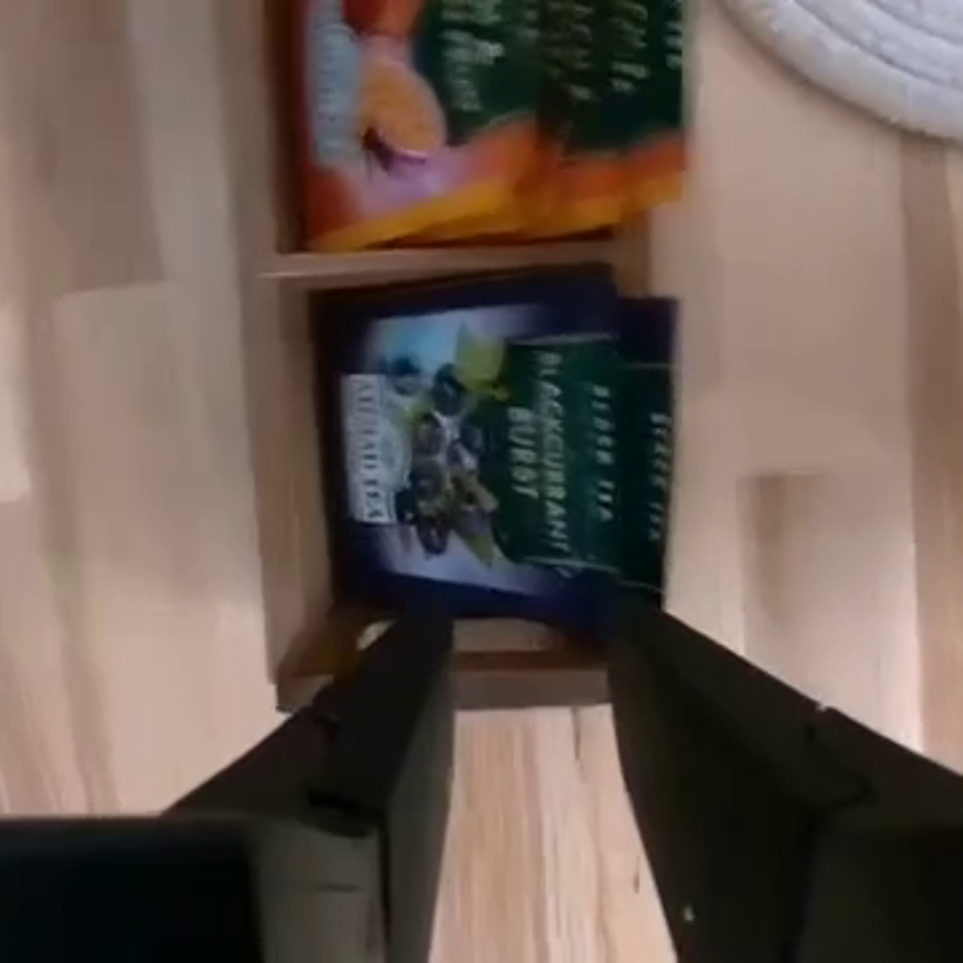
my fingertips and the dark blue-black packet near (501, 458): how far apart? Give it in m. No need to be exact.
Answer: 0.06 metres
